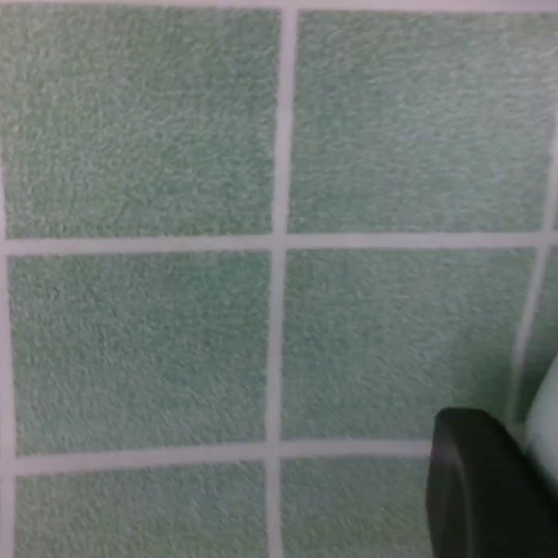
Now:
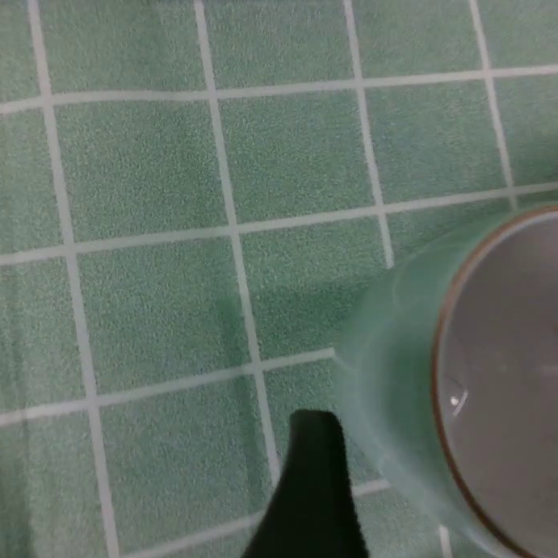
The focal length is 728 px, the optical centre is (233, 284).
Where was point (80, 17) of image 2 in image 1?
out of view
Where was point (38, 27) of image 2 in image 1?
out of view
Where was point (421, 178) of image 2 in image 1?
out of view
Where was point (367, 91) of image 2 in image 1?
out of view
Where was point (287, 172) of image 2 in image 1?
out of view
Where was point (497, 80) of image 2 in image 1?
out of view
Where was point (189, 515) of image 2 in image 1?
out of view
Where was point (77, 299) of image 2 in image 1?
out of view
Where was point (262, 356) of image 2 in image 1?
out of view
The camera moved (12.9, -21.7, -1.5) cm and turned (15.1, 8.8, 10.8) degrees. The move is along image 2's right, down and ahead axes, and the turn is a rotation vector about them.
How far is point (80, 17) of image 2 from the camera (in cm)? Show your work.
Match in image 1: out of view, so can't triangulate
Depth by eye ≈ 19.2 cm
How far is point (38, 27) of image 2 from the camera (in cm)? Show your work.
Match in image 1: out of view, so can't triangulate
Depth by eye ≈ 18.8 cm
